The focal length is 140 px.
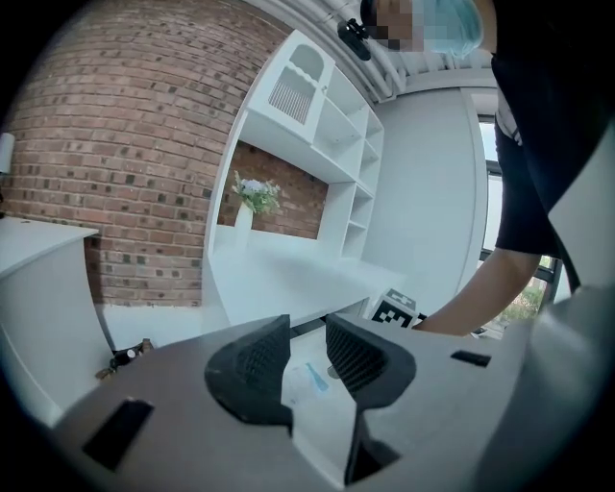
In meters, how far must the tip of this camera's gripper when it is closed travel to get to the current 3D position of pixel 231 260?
0.41

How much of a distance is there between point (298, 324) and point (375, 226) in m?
1.37

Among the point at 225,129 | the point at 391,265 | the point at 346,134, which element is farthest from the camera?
the point at 391,265

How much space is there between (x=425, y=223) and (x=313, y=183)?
1008 mm

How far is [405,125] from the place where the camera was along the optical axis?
3.707ft

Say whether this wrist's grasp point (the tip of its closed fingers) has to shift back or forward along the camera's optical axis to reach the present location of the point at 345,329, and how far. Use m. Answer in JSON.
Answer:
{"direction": "back", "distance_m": 0.026}

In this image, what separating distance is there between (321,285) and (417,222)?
119.3 centimetres

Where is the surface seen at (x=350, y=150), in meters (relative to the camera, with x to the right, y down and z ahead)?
(0.288, -0.652, 0.880)

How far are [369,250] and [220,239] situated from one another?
1290mm

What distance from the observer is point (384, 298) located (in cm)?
19.5

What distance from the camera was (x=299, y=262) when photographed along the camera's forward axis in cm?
62.8

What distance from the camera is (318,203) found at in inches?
43.49

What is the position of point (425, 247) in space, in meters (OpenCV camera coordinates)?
(0.994, 0.022, 1.046)

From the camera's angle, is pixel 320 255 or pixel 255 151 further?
pixel 320 255

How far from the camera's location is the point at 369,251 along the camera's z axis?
1.40m

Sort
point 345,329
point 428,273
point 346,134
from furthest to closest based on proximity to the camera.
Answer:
point 428,273 > point 346,134 > point 345,329

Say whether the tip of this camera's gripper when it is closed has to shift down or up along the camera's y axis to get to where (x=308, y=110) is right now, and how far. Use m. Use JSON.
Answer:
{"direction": "up", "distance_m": 0.642}

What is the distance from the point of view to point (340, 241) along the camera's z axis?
908mm

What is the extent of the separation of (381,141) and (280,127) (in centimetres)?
100.5

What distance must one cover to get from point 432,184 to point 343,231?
0.99m

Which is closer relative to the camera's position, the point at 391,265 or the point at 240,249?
the point at 240,249

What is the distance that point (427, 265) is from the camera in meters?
1.02

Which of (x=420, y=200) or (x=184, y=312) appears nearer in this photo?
(x=184, y=312)

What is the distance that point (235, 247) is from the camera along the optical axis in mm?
608

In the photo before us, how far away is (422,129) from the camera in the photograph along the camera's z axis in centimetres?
101.6

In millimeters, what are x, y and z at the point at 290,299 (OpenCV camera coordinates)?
(-38, 116, 298)

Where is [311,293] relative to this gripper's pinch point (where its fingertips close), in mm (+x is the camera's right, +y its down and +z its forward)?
(0, 68, 240)
